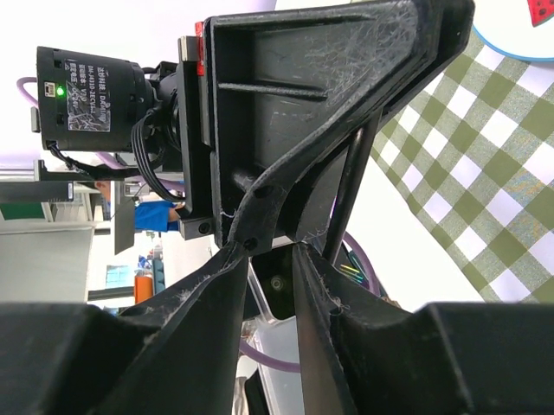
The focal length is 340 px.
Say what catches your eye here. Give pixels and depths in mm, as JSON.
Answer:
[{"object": "black utensil", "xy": [346, 185], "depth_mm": 119}]

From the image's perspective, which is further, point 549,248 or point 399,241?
point 399,241

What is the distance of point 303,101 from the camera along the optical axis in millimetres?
114

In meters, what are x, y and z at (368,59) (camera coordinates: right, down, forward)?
(0.025, -0.038, 0.088)

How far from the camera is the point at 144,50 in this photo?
78.3cm

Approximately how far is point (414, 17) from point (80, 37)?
2.794 feet

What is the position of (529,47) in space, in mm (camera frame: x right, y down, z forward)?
(193, -119, 254)

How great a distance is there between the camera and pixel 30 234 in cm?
307.4

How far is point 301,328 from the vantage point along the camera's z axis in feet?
0.351

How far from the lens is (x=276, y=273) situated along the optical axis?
0.197 m

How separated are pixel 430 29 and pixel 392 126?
362 millimetres

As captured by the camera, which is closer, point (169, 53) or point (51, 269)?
point (169, 53)

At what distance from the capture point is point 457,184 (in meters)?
0.332

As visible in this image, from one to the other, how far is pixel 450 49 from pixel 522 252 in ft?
0.855

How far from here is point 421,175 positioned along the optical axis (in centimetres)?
37.5

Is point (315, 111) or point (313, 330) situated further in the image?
point (315, 111)

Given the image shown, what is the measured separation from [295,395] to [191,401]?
750 mm

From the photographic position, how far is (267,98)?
5.11 inches
